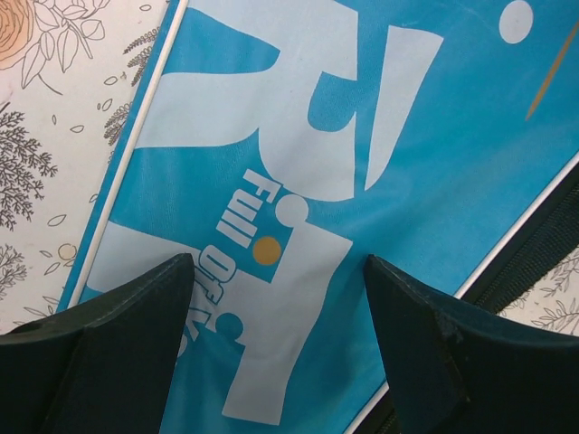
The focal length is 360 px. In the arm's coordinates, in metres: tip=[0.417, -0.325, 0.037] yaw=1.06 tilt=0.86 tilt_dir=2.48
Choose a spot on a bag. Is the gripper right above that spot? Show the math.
Bag: at (306, 137)
Going straight down, the gripper lands at: (276, 261)
Error right in the picture ≈ 0.011 m
Error up in the picture ≈ 0.053 m
Picture right, in the arm's axes = (cos(yaw), sin(yaw)) = (cos(1.06), sin(1.06)) = (0.489, 0.872)
Picture up, in the arm's axes = (-sin(yaw), cos(yaw)) = (-0.872, 0.489)
Move = error right × picture right + error up × picture up = 0.011 × (0.489, 0.872) + 0.053 × (-0.872, 0.489) = (-0.041, 0.036) m
Target = tip + move = (0.417, -0.325) + (-0.041, 0.036) = (0.376, -0.289) m
Length of the move = √((-0.041)² + 0.036²) = 0.055 m
Lined up (within 0.02 m)? 0.055 ≥ 0.02, so no
